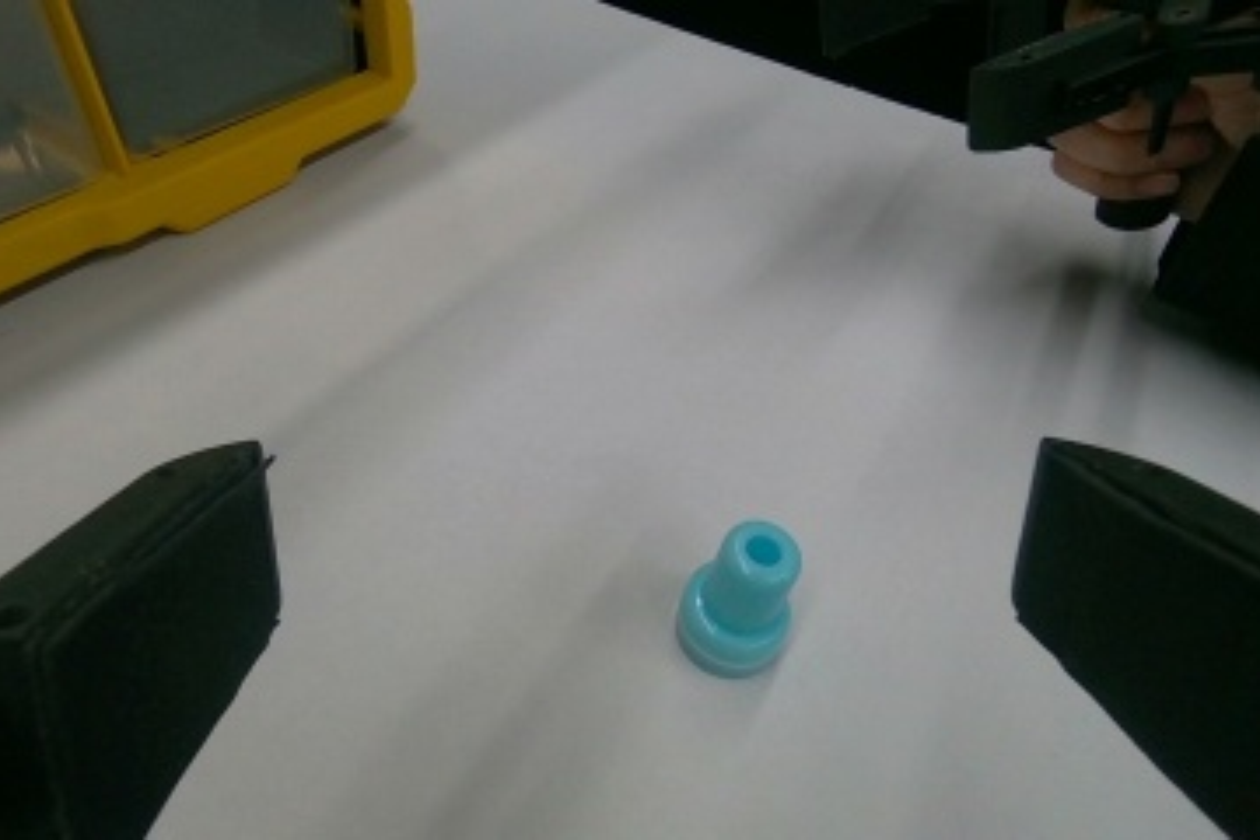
Would you say the blue spool or the organizer is farther from the camera?
(A) the organizer
(B) the blue spool
A
Hey, how wide's the blue spool (inches)? No need to be exact.
1 inch.
